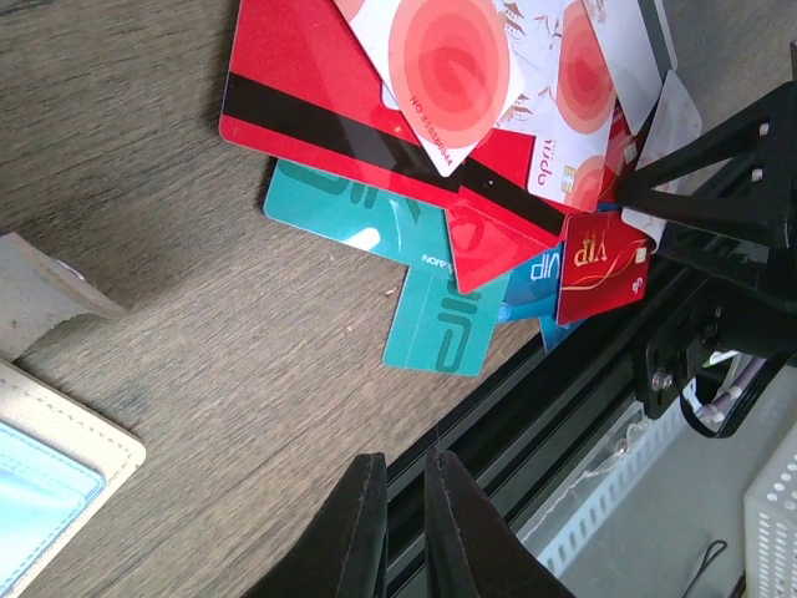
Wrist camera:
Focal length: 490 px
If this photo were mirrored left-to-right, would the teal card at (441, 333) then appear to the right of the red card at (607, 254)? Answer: Yes
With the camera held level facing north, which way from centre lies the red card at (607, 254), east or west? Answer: East
